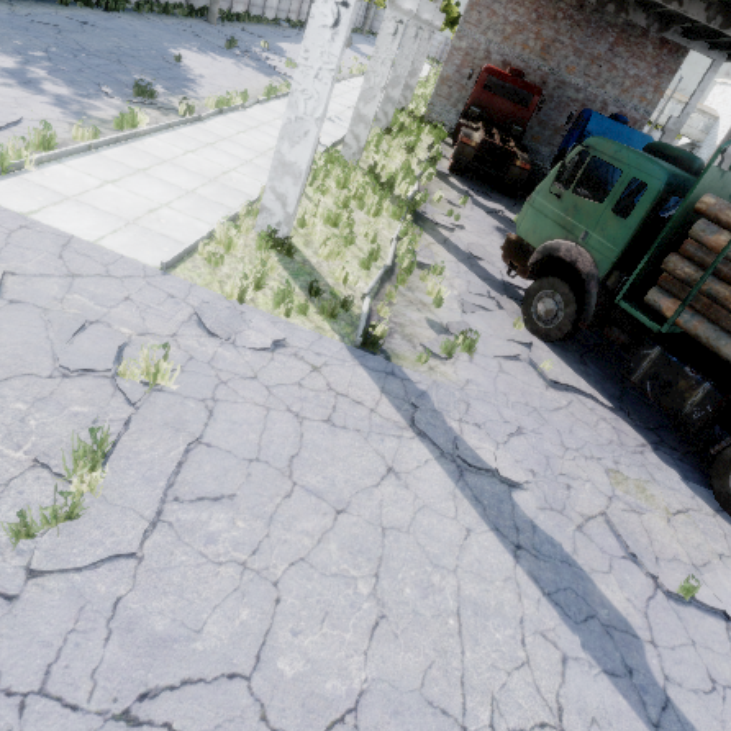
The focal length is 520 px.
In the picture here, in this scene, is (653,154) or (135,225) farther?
(653,154)

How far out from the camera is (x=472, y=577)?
5254 mm

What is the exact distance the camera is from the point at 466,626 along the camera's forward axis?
482cm

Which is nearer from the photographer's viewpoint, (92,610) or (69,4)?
(92,610)

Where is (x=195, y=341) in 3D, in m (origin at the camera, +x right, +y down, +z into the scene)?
(-2.09, -0.32, 6.63)

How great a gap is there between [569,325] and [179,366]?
694 centimetres

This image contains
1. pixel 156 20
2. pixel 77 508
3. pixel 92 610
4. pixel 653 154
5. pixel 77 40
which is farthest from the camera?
pixel 156 20

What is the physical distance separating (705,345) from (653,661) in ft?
14.7

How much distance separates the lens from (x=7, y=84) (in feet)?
36.5

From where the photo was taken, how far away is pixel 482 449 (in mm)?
6810

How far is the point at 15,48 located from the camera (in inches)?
519

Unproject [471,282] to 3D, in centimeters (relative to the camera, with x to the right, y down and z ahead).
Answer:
(231, -183, 1116)

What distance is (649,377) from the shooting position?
813 cm

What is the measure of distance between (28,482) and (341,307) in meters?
4.95

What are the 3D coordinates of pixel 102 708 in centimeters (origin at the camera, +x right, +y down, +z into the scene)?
(-164, 214, 356)

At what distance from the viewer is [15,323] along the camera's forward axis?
5.87 meters

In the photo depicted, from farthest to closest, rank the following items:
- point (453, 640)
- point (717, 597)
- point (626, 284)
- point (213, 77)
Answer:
point (213, 77)
point (626, 284)
point (717, 597)
point (453, 640)

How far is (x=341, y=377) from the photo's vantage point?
23.1ft

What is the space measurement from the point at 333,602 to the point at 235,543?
3.21 ft

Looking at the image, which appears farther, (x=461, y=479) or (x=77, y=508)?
(x=461, y=479)

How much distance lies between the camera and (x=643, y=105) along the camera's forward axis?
24.6m

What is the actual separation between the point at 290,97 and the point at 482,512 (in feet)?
22.6

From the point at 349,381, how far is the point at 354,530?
7.53 feet
